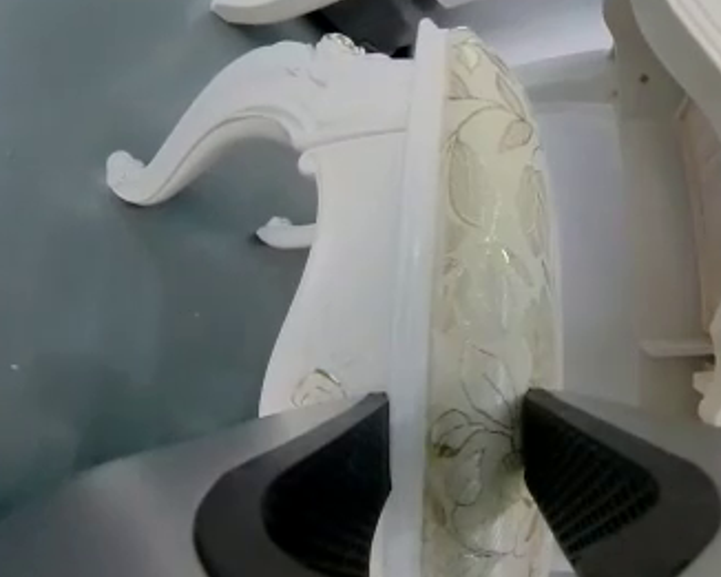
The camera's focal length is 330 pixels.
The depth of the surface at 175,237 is 40.8 cm.
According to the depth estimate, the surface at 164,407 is 40.2 cm from the camera.
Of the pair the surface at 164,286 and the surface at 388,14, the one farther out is the surface at 388,14.
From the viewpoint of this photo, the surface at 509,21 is 52.9 cm away.
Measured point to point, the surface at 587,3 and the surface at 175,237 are 81.9 cm apart.
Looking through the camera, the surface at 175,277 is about 41.4 cm away.
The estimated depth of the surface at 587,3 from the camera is 40.4 cm.
